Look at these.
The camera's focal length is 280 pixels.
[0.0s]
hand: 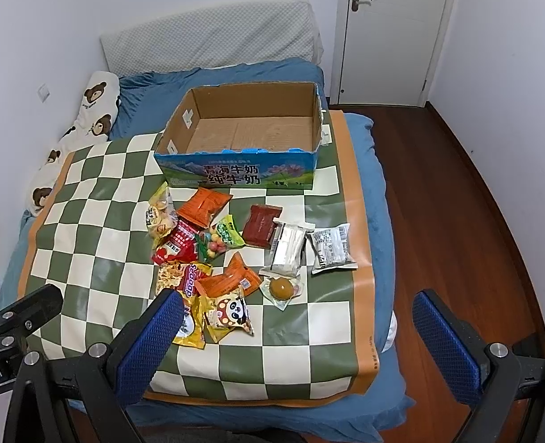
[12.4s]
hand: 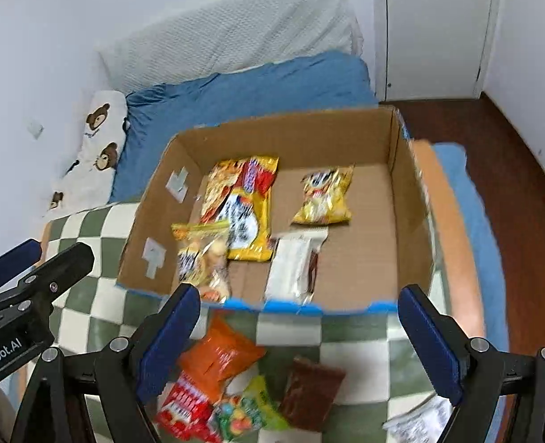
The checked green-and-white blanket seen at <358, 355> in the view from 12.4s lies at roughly 26.7 centimeters from the camera.
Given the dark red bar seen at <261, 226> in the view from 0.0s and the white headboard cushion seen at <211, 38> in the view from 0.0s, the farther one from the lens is the white headboard cushion.
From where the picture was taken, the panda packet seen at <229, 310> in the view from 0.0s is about 42.4 centimeters away.
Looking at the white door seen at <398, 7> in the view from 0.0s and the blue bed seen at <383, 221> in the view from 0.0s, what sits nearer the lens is the blue bed.
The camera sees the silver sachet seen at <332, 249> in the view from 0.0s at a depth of 47.1 centimeters.
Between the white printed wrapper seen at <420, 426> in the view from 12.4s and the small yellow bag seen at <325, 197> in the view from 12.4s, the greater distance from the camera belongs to the small yellow bag.
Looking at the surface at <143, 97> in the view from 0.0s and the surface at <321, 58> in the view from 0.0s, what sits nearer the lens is the surface at <143, 97> in the view from 0.0s.
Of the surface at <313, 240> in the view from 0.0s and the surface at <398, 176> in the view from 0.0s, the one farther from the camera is the surface at <398, 176> in the view from 0.0s.
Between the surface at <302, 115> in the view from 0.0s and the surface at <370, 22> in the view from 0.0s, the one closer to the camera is the surface at <302, 115> in the view from 0.0s.
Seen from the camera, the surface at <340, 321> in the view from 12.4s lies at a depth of 29.0 centimeters.
